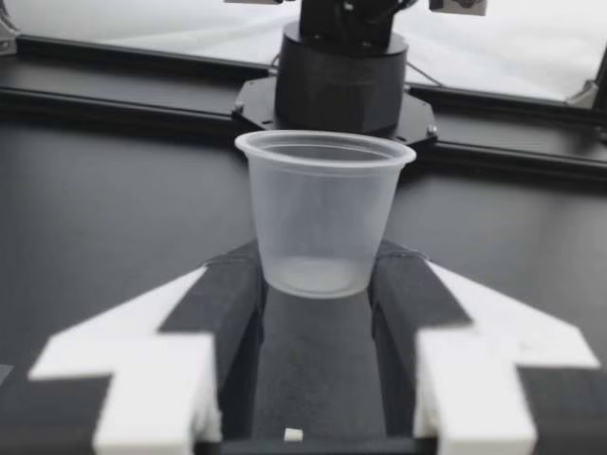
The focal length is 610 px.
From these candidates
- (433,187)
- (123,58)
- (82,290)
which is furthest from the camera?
(123,58)

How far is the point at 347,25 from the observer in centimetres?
55.0

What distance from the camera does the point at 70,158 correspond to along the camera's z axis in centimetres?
51.0

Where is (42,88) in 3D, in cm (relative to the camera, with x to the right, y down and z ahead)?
(-29.4, -14.3, 63.3)

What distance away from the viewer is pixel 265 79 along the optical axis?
2.162ft

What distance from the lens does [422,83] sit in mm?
745

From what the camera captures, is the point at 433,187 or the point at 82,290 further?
the point at 433,187

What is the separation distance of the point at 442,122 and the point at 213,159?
0.887 ft

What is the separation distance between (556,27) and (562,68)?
54mm

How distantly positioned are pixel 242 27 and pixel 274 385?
2.283 feet

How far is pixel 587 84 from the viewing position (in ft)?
2.379

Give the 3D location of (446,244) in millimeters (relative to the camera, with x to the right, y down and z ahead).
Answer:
(92, 15, 452)

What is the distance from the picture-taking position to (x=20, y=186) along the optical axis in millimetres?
464

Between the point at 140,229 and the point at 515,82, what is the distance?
583mm

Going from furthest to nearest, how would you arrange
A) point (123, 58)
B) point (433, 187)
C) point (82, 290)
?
point (123, 58), point (433, 187), point (82, 290)

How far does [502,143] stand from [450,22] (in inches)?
12.43

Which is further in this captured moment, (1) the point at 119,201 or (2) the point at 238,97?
(2) the point at 238,97

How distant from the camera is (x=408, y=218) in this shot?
1.573ft

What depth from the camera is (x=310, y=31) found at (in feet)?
1.835

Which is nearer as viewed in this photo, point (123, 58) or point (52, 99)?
point (52, 99)

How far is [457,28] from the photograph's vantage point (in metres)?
0.862

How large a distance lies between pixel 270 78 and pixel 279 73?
0.098 m

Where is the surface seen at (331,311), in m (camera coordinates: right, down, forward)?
(0.006, 0.054, 0.377)
